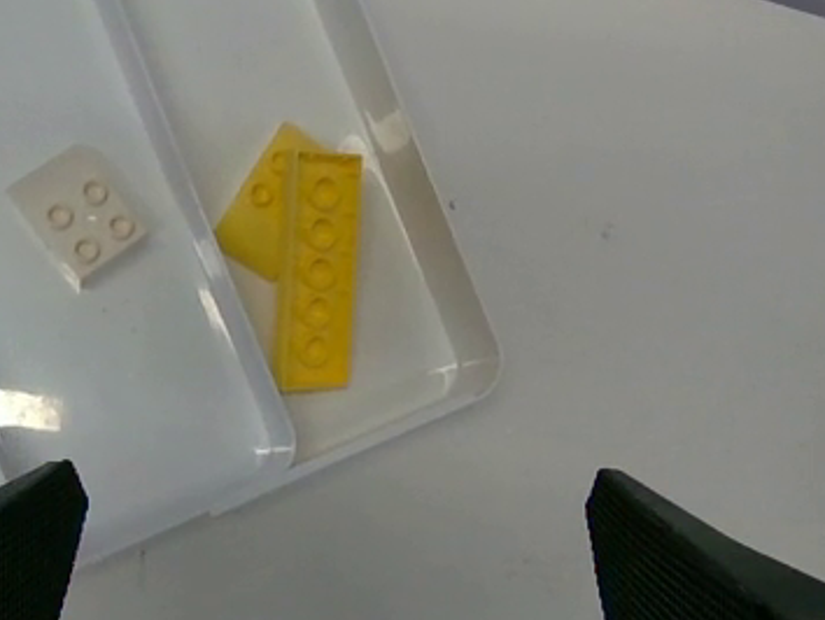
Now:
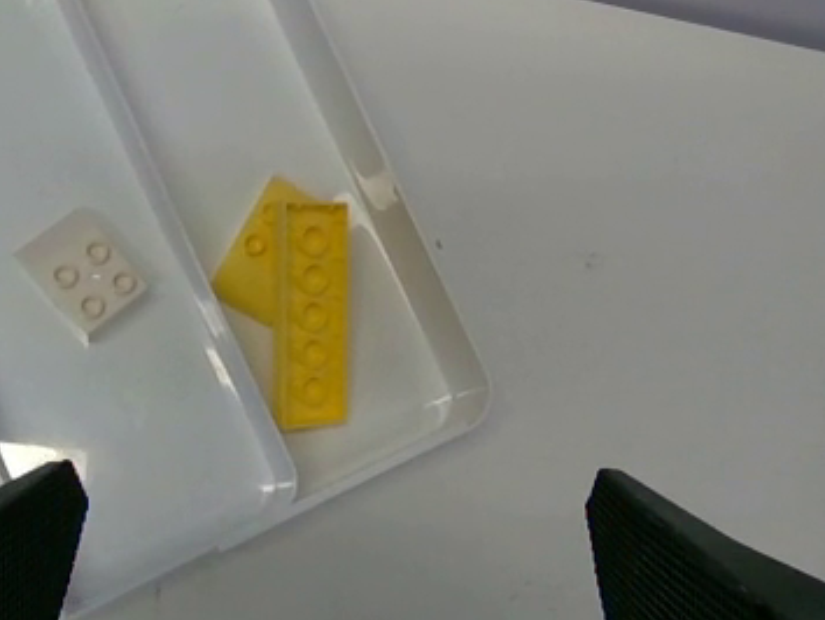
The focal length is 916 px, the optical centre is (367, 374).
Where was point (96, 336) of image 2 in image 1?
[89, 282]
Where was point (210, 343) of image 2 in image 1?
[210, 296]
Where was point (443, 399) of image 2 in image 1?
[449, 367]
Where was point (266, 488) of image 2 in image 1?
[262, 451]
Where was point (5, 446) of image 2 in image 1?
out of view
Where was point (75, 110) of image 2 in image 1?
[77, 39]
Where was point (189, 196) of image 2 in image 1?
[194, 139]
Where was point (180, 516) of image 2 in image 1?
[170, 475]
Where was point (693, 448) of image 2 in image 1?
[700, 431]
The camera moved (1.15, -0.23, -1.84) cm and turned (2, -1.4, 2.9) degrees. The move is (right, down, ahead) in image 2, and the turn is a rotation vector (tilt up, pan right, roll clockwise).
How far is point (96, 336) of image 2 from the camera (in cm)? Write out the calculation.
Same point in image 1: (89, 282)
Lens distortion: small
Without the rotation = (89, 282) rotated by (-2, 1.4, -2.9) degrees = (111, 328)
Parallax in x = 111 - 96 = 15 px
Pixels from centre = 111 - 367 = -256 px
Depth = (focal length * move right - pixels from centre * move ahead) / parallax = (916 * 1.15 - (-256) * (-1.84)) / 15 = (1053.4 - 471.04) / 15 = 582.36 / 15 = 38.8 cm
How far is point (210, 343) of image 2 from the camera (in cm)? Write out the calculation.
Same point in image 1: (210, 296)
Lens distortion: small
Without the rotation = (210, 296) rotated by (-2, 1.4, -2.9) degrees = (230, 336)
Parallax in x = 230 - 210 = 20 px
Pixels from centre = 230 - 367 = -137 px
Depth = (focal length * move right - pixels from centre * move ahead) / parallax = (916 * 1.15 - (-137) * (-1.84)) / 20 = (1053.4 - 252.08) / 20 = 801.32 / 20 = 40.1 cm
